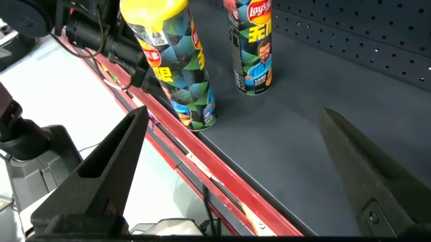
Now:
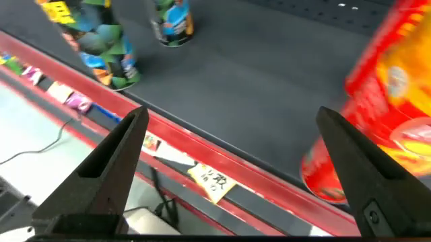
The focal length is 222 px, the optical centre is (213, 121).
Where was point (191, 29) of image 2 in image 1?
[270, 80]
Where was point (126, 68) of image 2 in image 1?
[205, 115]
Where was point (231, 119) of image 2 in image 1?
[297, 185]
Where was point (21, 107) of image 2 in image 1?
[110, 103]
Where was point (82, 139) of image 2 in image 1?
[150, 141]
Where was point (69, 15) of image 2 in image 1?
[170, 76]
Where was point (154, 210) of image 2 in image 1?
[199, 225]
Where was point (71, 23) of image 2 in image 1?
[170, 81]
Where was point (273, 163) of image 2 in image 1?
out of view
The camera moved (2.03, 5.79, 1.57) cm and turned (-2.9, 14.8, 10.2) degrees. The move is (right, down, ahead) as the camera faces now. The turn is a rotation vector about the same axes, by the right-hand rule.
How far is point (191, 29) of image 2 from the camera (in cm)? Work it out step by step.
Match in image 1: (270, 80)
Lens distortion: small
With the camera's turn undone = (270, 80) rotated by (2.9, -14.8, -10.2) degrees = (203, 65)
Shift in y = 65 − 29 = 36 px
Pixels from centre = 65 − 121 = -56 px
Depth = (focal length × move down − pixels from centre × move ahead) ÷ shift = (222 × 5.79 − (-56) × 1.57) ÷ 36 = (1285.38 − (-87.92)) ÷ 36 = 1373.3 ÷ 36 = 38.1 cm
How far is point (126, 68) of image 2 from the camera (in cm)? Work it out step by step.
Match in image 1: (205, 115)
Lens distortion: small
With the camera's turn undone = (205, 115) rotated by (2.9, -14.8, -10.2) degrees = (144, 110)
Shift in y = 110 − 68 = 42 px
Pixels from centre = 110 − 121 = -11 px
Depth = (focal length × move down − pixels from centre × move ahead) ÷ shift = (222 × 5.79 − (-11) × 1.57) ÷ 42 = (1285.38 − (-17.27)) ÷ 42 = 1302.65 ÷ 42 = 31.0 cm
